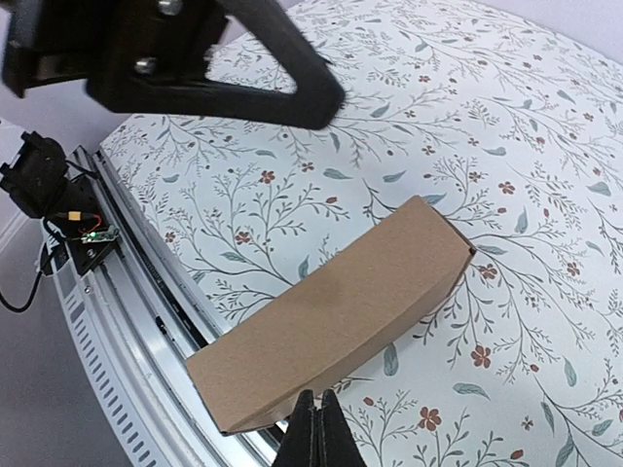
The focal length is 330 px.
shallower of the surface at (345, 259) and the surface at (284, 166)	The surface at (345, 259).
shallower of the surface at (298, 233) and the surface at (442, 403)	The surface at (442, 403).
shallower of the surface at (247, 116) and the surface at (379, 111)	The surface at (247, 116).
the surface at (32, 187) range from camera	282 mm.
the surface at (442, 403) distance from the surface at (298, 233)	199 mm.
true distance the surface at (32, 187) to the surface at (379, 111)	423 mm.
